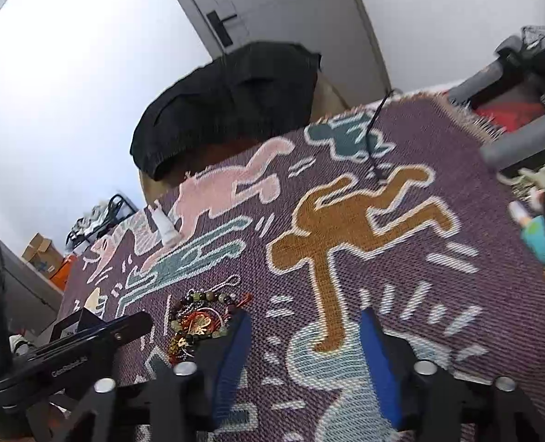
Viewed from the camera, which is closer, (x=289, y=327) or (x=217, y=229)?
(x=289, y=327)

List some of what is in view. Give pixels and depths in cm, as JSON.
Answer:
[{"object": "blanket", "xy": [440, 271], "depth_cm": 18.2}]

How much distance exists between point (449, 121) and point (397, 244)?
0.682 ft

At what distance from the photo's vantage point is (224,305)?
26.2 cm

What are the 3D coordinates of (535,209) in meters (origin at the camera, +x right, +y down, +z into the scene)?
(0.211, -0.015, 0.155)

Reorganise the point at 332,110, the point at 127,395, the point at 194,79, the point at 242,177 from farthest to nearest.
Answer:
the point at 194,79 > the point at 332,110 > the point at 242,177 > the point at 127,395

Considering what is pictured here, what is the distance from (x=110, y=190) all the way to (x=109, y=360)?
1.868 metres

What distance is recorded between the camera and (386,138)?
0.328 metres

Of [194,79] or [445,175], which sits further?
[194,79]

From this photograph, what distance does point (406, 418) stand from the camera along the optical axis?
5.5 cm

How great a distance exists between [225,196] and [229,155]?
9.85 inches

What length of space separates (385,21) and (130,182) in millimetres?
1857

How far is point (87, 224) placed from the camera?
1.705 metres

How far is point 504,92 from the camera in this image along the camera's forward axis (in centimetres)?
23.7

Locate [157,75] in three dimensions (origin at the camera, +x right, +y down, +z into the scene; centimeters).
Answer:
(-68.5, -85.2, 139.1)

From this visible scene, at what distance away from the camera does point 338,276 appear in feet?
0.737

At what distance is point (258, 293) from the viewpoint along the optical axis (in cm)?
25.3

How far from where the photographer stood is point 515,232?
16.5cm
